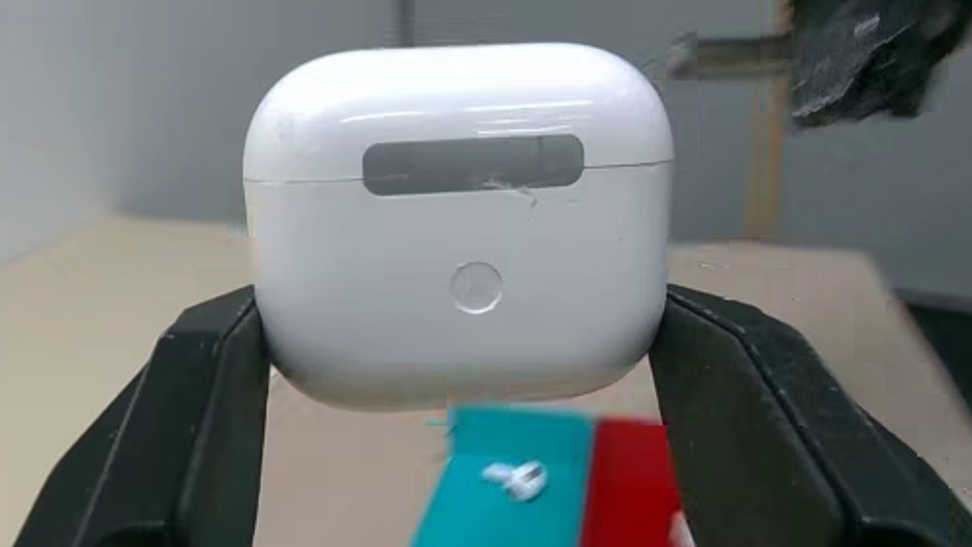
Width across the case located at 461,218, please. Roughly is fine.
About 0.05m, judging by the image.
